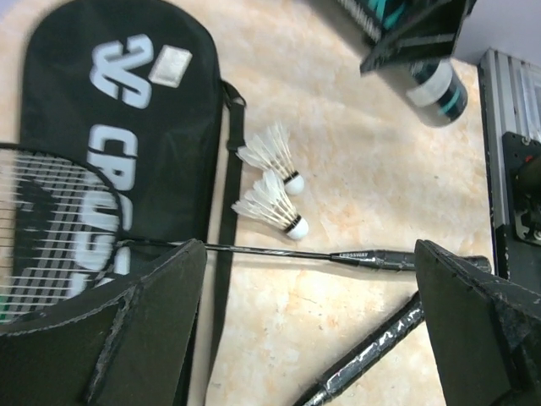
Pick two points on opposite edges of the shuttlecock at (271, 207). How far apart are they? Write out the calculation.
Actual size ~ 8.1 cm
Edges: (251, 188), (303, 237)
Size in the image = sqrt((303 - 251)**2 + (237 - 188)**2) = 71 px
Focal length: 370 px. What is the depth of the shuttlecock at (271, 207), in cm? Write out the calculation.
Distance from the camera = focal length * actual size / size in the image = 370 * 8.1 / 71 = 42.2 cm
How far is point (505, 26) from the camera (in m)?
0.67
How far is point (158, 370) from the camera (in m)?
0.10
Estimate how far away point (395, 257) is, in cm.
41.5
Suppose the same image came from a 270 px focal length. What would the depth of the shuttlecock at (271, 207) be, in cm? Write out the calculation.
Distance from the camera = focal length * actual size / size in the image = 270 * 8.1 / 71 = 30.8 cm
